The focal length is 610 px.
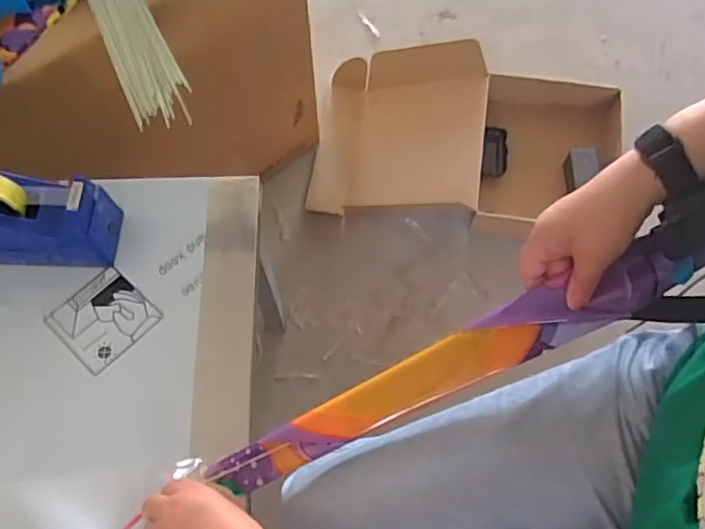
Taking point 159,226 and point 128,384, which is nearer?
point 128,384

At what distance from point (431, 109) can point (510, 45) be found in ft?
0.937

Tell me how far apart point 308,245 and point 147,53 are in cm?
51.5

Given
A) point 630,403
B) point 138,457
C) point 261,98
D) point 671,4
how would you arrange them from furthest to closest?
point 671,4, point 261,98, point 138,457, point 630,403

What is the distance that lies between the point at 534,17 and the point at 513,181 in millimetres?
396

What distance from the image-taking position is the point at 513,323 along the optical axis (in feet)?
1.714

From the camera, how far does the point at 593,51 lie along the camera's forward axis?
1.319 m

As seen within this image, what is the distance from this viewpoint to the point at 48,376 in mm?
597

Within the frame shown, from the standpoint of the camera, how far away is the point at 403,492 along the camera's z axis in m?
0.499

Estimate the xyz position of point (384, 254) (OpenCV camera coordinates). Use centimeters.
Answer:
(5.9, -1.8, 112.7)

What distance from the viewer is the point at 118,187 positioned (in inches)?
27.38

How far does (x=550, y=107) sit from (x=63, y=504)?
3.521 ft

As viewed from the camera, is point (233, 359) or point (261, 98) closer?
point (233, 359)

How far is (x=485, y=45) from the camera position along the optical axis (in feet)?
4.427

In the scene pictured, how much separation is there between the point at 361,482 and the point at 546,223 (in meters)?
0.268

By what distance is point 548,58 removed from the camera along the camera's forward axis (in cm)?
133.4

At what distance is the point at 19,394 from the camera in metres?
0.586

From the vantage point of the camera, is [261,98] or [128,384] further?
[261,98]

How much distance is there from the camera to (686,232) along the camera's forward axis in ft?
1.509

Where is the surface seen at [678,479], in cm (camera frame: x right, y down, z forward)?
(21.1, 14.0, 39.5)

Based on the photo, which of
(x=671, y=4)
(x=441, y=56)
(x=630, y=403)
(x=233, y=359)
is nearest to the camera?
(x=630, y=403)

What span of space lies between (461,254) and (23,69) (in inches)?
29.84

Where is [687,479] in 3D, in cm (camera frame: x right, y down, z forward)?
(21.4, 13.7, 39.0)
